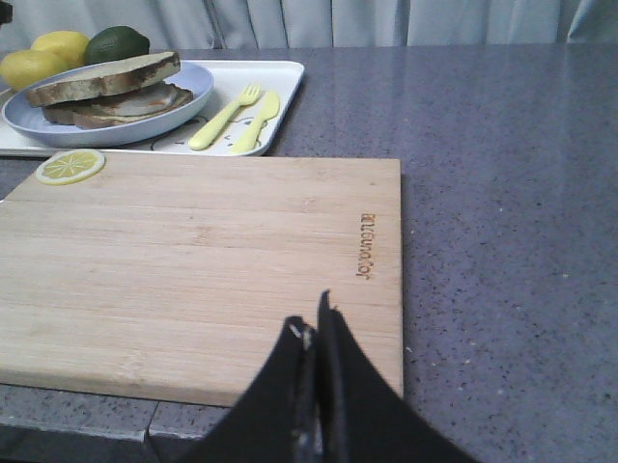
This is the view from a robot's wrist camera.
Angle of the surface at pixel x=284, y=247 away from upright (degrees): 89
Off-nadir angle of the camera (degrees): 52
